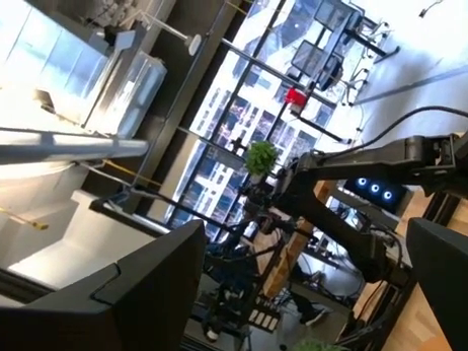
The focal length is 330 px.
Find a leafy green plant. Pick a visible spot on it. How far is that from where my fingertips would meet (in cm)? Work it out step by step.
Where the fingertips would meet: at (314, 236), depth ≈ 10.9 cm
Leafy green plant: at (261, 152), depth ≈ 189.9 cm
Forward = object depth − fingertip depth = 189.9 − 10.9 = 179.0 cm
Right of the fingertips ≈ -12.6 cm
Down from the fingertips ≈ -17.6 cm
Straight-line distance = √(forward² + right² + down²) = √(179.0² + (-12.6)² + (-17.6)²) = 180.3 cm
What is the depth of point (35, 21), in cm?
185.4
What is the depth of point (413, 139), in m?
0.522
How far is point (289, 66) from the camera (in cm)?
436.4
